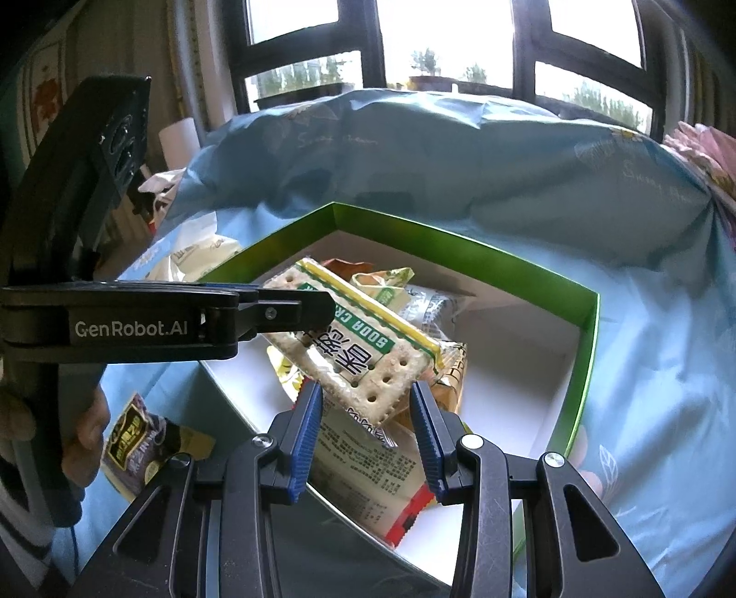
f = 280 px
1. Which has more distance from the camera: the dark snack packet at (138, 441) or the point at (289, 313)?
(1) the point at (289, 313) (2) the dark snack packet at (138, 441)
(2)
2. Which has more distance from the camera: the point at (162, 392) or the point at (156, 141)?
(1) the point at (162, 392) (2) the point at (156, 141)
(2)
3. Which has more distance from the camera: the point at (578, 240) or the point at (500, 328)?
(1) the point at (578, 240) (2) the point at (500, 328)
(1)
